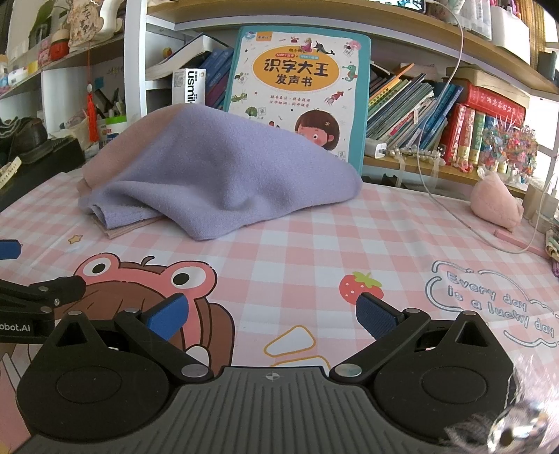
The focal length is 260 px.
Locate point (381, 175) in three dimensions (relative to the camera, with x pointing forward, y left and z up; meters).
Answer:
(0.432, -0.198, 0.103)

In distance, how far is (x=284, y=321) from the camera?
0.567 ft

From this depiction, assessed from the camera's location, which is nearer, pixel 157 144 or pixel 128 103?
pixel 157 144

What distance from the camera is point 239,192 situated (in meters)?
0.283

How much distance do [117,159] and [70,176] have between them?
0.227 meters

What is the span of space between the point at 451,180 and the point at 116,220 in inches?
21.46

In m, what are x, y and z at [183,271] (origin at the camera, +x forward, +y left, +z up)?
(0.213, 0.075, -0.033)

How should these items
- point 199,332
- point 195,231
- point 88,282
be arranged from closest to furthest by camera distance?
point 199,332 < point 88,282 < point 195,231

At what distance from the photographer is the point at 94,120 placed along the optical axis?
459 millimetres

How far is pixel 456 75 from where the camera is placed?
0.413 meters

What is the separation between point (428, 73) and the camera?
0.404 metres

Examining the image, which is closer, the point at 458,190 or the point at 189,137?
the point at 189,137

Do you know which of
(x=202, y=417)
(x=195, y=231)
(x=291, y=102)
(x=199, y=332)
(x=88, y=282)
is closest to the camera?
(x=202, y=417)

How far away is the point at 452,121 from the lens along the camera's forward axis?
1.345 feet

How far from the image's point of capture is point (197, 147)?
29.0 cm

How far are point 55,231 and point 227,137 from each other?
9.99 inches

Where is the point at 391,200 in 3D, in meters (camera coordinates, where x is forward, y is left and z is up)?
(0.353, -0.177, 0.048)

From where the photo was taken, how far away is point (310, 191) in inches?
11.98

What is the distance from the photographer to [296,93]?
1.268 ft

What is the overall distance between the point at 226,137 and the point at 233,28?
42.6 cm

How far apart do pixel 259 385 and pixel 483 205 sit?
1.469 ft

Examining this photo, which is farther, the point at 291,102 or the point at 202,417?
the point at 291,102

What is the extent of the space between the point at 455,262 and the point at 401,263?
0.074 meters
